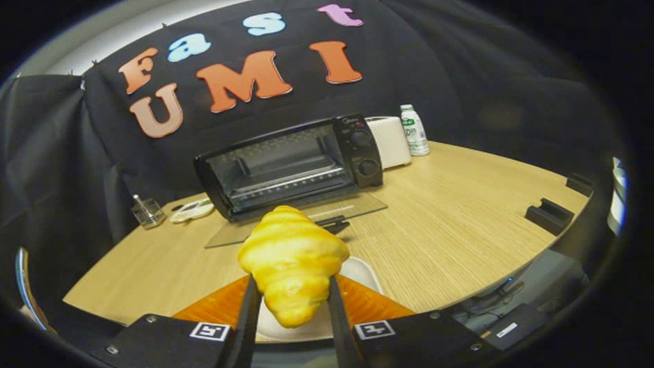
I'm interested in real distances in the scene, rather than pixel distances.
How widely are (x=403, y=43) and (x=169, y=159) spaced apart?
4.194 ft

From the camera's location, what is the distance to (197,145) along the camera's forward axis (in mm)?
866

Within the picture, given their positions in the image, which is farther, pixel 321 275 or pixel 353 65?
pixel 353 65

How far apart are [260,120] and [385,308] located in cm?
91.7

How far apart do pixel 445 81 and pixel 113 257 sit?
1.543m

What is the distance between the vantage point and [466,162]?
492 millimetres

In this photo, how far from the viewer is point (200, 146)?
2.851ft

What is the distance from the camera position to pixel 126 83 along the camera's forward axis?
660mm

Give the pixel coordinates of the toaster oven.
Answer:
[291,165]

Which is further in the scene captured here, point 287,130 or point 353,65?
point 353,65

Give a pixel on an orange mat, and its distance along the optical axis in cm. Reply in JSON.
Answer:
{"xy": [218, 304], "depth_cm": 8.9}

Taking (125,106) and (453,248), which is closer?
(453,248)

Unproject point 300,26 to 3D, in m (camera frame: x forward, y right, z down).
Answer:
(0.733, -0.076, -0.792)

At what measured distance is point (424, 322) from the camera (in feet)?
0.222

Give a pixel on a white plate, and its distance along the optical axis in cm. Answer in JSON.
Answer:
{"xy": [361, 271], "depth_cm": 24.1}

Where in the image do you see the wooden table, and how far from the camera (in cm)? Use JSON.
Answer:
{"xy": [468, 217], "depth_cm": 27.7}

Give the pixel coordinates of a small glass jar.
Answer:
[147, 211]

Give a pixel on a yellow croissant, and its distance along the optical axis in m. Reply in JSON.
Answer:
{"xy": [293, 262], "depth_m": 0.125}

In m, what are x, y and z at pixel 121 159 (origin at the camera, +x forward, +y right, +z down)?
(0.788, -1.055, -0.168)

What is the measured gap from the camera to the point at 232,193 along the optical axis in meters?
0.469

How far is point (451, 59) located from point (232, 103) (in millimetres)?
1069

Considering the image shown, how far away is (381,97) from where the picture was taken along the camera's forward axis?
90.0cm

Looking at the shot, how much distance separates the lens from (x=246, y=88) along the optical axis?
81.0cm
